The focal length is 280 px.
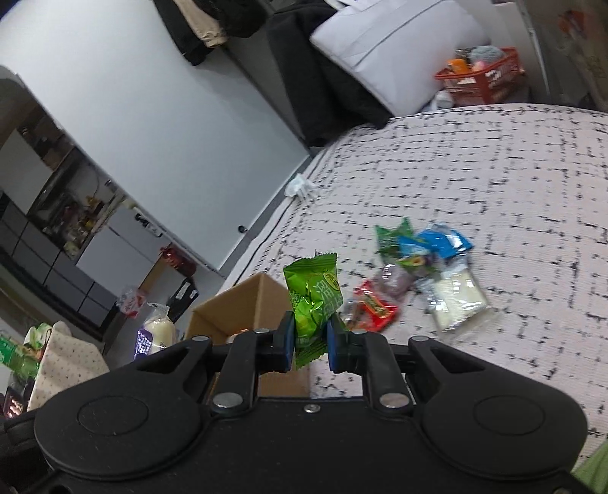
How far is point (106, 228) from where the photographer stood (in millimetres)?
2087

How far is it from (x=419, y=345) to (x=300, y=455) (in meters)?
0.06

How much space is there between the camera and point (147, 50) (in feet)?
3.39

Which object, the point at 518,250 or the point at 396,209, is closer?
the point at 518,250

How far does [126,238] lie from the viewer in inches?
87.36

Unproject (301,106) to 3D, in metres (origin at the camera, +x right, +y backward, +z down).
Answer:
(-0.026, -0.627, -0.348)

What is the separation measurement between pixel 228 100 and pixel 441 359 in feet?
5.47

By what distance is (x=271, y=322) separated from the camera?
0.31 meters

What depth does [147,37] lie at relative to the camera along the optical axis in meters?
1.00

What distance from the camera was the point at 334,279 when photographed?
5.72 inches

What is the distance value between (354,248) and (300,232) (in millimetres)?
148

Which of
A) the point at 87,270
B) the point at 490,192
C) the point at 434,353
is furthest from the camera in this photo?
the point at 87,270

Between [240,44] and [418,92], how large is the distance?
121.2 cm

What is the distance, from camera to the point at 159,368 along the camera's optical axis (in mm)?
72

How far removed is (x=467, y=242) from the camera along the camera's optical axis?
0.950ft

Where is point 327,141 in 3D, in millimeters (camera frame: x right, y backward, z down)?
(40, -690, -279)

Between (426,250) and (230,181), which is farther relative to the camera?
(230,181)

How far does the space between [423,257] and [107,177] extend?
1.46 m

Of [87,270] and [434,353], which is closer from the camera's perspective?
[434,353]

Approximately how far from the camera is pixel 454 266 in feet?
0.89

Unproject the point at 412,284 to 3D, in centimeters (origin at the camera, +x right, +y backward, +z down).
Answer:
(11.7, -31.4, 4.0)

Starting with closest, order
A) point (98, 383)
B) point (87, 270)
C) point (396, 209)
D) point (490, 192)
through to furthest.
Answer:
point (98, 383)
point (490, 192)
point (396, 209)
point (87, 270)

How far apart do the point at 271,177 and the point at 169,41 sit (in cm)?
105.4
